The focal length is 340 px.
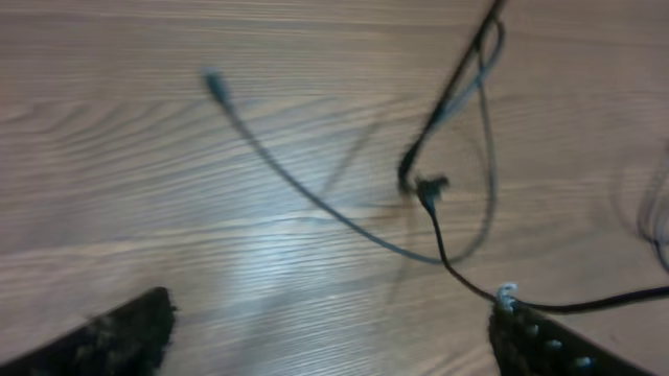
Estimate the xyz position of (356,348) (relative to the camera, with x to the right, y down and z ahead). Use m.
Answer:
(0.020, 0.149, 0.316)

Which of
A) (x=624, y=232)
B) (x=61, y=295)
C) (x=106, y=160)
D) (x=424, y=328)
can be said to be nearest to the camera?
(x=61, y=295)

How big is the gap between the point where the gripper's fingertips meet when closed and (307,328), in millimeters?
233

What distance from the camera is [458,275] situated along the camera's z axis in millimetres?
364

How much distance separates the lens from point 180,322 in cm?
27.9

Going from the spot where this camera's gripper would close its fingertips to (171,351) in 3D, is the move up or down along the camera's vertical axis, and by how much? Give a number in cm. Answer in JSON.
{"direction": "down", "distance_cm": 9.8}

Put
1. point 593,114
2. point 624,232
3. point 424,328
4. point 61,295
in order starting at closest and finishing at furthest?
point 61,295 < point 424,328 < point 624,232 < point 593,114

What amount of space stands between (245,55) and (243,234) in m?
0.18

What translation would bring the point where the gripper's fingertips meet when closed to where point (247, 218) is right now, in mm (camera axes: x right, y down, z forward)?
(-81, -6, 218)

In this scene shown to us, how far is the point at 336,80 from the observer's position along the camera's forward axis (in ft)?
1.23

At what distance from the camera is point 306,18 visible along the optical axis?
1.251ft

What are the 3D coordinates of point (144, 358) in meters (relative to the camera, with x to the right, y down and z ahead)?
(-0.047, 0.042, 0.082)

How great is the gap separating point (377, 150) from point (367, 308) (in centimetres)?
16.3

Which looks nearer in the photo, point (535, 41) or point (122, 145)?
point (122, 145)

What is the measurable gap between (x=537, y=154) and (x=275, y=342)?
0.39 m

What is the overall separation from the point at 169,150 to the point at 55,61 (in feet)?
0.41

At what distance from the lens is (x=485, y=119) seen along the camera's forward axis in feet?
1.39

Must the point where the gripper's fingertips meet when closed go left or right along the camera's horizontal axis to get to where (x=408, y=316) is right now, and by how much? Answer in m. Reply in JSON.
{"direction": "right", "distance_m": 0.073}

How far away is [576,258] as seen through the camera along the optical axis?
41.6 centimetres

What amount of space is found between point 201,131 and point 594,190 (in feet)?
1.62

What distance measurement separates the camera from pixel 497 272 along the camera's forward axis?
0.38 metres

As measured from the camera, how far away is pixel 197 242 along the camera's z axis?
0.30 metres

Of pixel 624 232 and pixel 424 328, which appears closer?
pixel 424 328

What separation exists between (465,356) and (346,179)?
0.22 meters

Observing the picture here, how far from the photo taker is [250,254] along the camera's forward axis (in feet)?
1.01

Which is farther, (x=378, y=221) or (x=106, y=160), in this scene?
(x=378, y=221)

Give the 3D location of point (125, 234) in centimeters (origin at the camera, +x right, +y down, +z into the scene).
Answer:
(-17.5, 3.8, 28.2)
